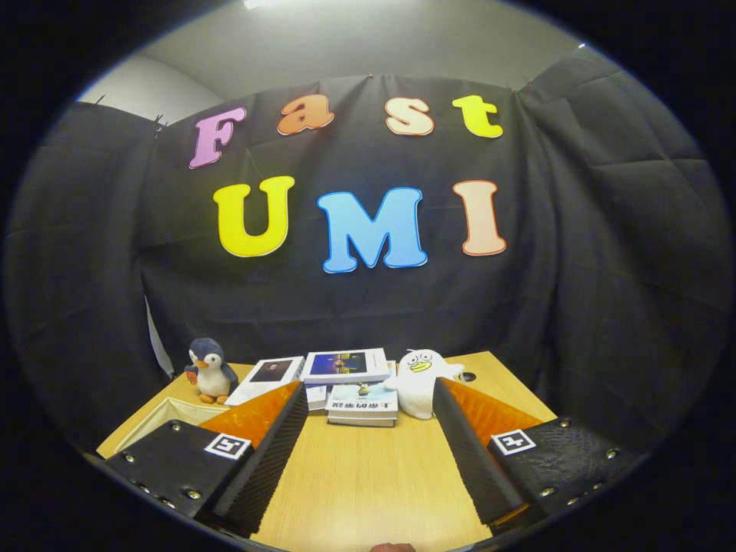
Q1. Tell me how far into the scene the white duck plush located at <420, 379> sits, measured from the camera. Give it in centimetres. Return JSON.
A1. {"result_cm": 53.0}

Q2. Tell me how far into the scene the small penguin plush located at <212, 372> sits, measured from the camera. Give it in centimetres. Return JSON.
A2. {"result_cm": 56.3}

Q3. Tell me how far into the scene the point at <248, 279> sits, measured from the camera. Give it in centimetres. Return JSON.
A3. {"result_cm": 88.6}

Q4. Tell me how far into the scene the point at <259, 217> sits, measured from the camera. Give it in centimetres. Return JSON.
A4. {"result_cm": 85.6}

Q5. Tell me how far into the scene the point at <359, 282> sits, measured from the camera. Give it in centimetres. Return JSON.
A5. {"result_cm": 89.0}

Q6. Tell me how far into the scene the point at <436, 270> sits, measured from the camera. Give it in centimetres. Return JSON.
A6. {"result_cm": 87.4}

